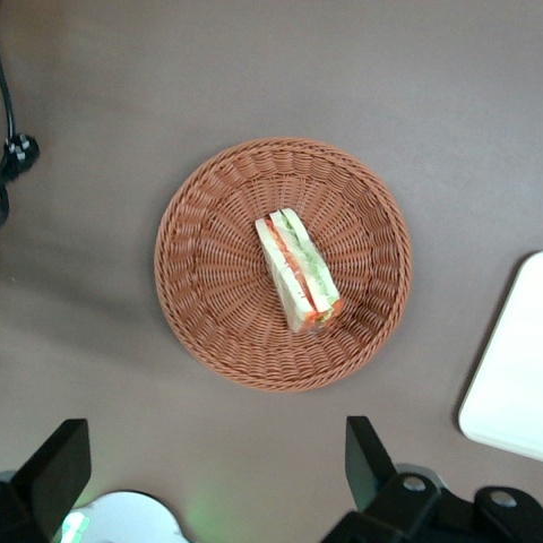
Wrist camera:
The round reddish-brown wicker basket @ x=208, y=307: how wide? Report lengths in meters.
0.291
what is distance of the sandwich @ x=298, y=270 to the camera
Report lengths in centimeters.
45.5
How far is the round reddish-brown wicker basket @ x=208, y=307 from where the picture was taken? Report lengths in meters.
0.551
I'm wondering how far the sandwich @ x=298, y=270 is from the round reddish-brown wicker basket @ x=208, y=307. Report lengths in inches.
5.9
